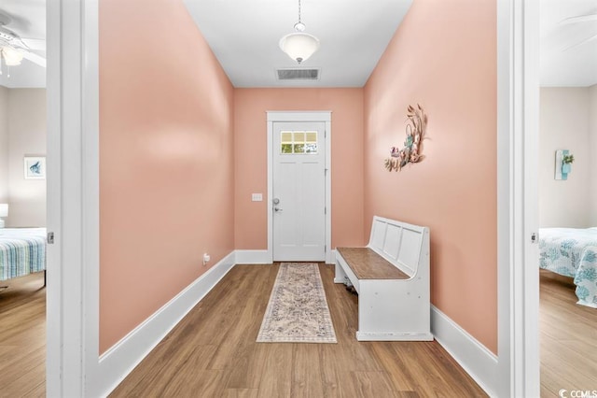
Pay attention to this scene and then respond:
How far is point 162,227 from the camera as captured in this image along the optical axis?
2.10 m

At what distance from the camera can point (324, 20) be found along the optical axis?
2719 millimetres

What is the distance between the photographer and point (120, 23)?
162 cm

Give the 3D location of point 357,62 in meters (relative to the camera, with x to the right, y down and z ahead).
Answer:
(0.77, -1.77, 3.58)

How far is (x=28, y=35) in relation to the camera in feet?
9.88

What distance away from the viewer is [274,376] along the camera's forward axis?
159 centimetres

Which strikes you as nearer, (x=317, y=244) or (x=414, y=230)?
(x=414, y=230)

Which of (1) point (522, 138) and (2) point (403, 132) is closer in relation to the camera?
(1) point (522, 138)

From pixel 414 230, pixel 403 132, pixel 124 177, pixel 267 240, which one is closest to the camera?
pixel 124 177

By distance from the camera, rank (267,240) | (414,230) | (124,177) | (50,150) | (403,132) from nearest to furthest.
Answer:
(50,150), (124,177), (414,230), (403,132), (267,240)

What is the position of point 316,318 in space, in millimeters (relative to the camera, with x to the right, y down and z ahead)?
(156, 1018, 2373)

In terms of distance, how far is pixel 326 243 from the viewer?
4438mm

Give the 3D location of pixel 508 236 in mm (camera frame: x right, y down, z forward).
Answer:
(1017, 183, 1340)

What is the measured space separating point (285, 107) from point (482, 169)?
133 inches

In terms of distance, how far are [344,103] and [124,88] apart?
343 cm

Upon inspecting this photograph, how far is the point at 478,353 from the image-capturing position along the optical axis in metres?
1.58

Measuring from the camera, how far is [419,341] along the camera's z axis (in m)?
2.01

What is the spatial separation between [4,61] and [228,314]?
15.3ft

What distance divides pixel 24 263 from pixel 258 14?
134 inches

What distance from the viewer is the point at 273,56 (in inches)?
135

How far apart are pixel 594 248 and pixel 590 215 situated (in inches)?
99.0

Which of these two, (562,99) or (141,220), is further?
(562,99)

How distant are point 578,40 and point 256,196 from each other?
444 centimetres
